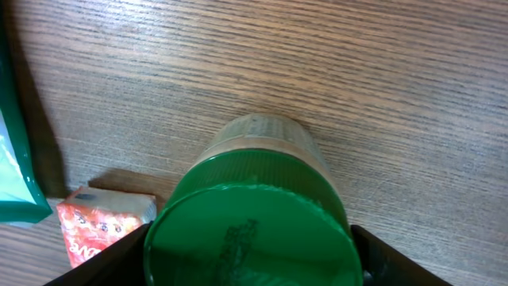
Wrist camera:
the green-lidded jar at x=249, y=229 vertical offset from gripper line, end-effector frame	0.9 inches up
